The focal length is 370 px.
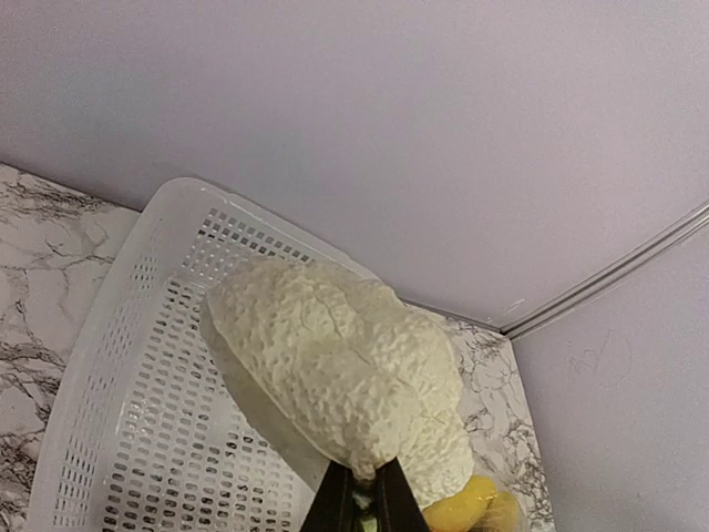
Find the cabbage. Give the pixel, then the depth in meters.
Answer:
(345,371), 0.087 meters

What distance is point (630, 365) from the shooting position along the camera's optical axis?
599 millimetres

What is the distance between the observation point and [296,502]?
1.038 feet

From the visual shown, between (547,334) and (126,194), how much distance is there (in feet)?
2.741

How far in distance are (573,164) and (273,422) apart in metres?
0.490

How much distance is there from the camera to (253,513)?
0.283m

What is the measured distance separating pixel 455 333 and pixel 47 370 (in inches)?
24.25

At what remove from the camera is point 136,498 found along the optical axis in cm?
22.7

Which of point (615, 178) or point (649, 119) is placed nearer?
point (649, 119)

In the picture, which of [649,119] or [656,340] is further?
[656,340]

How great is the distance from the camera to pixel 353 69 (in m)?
0.304

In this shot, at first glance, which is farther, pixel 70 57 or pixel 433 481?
pixel 70 57

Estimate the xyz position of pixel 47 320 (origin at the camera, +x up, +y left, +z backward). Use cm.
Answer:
(-4.2, 28.0, -24.9)

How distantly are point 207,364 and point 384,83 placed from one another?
31.8cm

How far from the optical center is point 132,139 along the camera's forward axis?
1.035ft

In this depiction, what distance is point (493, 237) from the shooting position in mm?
537

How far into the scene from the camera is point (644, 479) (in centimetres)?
49.5

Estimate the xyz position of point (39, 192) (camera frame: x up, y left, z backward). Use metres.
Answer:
(0.087, 0.345, -0.290)
